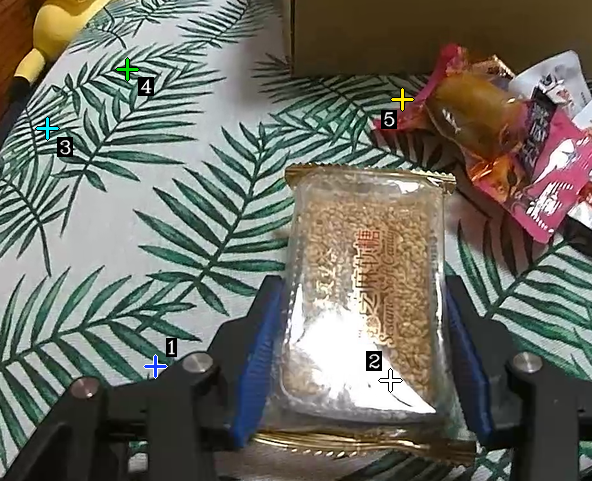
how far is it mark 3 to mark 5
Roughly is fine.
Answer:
about 23 cm
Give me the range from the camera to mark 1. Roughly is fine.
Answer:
about 13 cm
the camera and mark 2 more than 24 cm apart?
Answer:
no
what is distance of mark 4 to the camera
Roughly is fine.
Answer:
about 26 cm
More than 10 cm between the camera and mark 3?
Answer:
yes
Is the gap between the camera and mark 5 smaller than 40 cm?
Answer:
yes
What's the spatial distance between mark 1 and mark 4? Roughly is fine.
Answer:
about 22 cm
